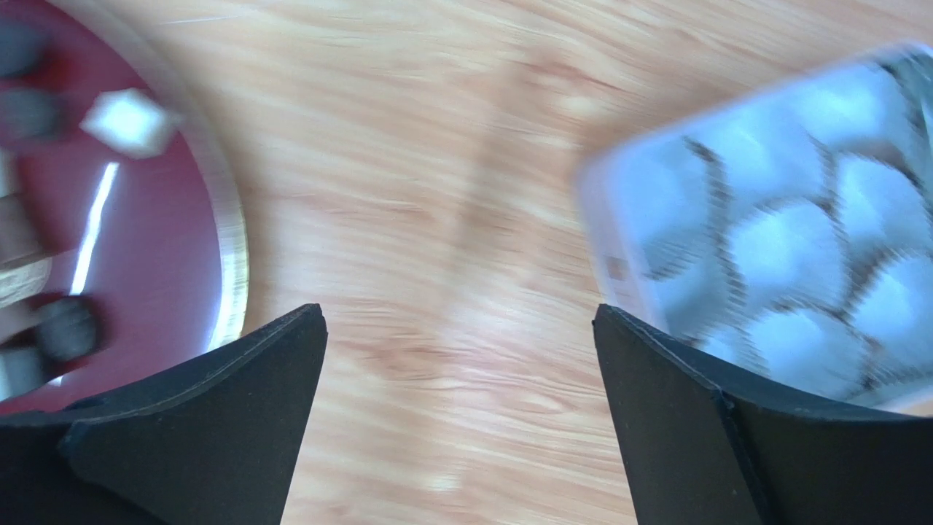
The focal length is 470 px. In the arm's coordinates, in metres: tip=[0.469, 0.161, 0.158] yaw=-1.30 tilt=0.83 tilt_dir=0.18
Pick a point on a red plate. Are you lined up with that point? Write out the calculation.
Red plate: at (137, 217)
Spot straight below the gripper: (438, 276)
Error right in the picture ≈ -0.172 m
Error up in the picture ≈ 0.036 m
Picture right, in the arm's axes = (cos(yaw), sin(yaw)) = (cos(-1.30), sin(-1.30)) = (0.267, -0.964)
Picture up, in the arm's axes = (-sin(yaw), cos(yaw)) = (0.964, 0.267)
Move = error right × picture right + error up × picture up = -0.172 × (0.267, -0.964) + 0.036 × (0.964, 0.267) = (-0.011, 0.175) m
Goal = tip + move = (0.469, 0.161) + (-0.011, 0.175) = (0.458, 0.336) m
Length of the move = √((-0.011)² + 0.175²) = 0.175 m
Lined up (within 0.02 m)? 0.175 ≥ 0.02, so no
